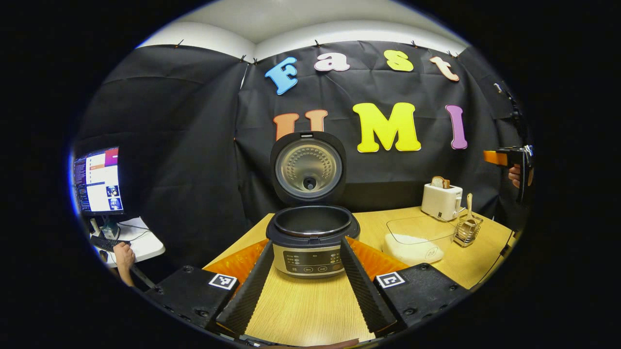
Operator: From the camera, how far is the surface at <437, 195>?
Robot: ~50.8cm.
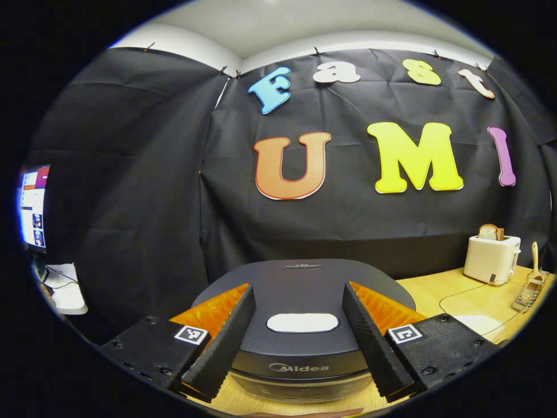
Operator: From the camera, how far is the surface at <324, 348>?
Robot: ~8.2cm.
